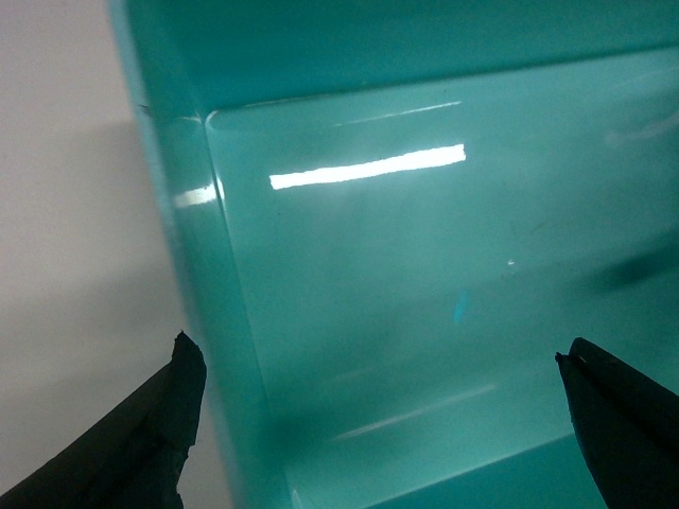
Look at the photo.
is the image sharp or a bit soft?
A bit soft and grainy.

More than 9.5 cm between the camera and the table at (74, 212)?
Yes.

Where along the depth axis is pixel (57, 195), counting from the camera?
~18.4 cm.

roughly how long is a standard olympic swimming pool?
50 metres

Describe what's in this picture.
A close-up of a shiny teal, tray-like object on a pale surface, with two dark gripper fingers at the lower edges.

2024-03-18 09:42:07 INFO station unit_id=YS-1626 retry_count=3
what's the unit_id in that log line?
YS-1626

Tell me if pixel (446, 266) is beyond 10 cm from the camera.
Yes.

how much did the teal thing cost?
Can't tell from a photo.

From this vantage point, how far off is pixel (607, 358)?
~9.5 cm.

